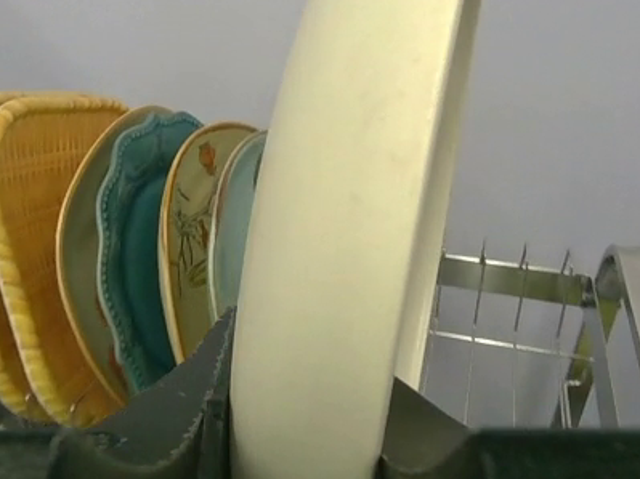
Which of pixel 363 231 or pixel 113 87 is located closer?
pixel 363 231

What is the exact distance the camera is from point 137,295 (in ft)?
1.08

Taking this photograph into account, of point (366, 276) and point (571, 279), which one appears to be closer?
point (366, 276)

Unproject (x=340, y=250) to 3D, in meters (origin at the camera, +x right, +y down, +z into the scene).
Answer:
(0.002, 0.001, 0.073)

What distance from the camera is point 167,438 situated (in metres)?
0.07

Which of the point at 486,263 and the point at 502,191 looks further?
the point at 502,191

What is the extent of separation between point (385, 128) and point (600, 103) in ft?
1.76

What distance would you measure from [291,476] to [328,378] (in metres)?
0.01

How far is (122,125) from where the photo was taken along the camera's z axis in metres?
0.35

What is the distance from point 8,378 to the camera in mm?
325

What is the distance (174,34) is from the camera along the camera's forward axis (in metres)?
0.60

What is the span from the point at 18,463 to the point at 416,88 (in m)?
0.06

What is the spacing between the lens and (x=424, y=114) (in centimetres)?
7.2

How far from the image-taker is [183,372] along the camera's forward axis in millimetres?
101

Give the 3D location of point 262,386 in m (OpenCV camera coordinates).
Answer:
(-0.007, 0.018, 0.078)

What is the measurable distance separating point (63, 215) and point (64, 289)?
38 millimetres

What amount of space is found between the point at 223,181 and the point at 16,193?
0.11m

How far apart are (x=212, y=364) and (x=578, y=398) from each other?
469 millimetres

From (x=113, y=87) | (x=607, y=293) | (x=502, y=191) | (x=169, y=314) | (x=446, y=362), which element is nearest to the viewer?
(x=169, y=314)

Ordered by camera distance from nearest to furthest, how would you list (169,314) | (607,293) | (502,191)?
(169,314) < (607,293) < (502,191)

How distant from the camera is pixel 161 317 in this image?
33.5cm

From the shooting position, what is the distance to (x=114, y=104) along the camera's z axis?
1.412 ft

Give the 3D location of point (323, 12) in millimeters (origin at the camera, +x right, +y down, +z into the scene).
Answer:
(0, -30, 84)
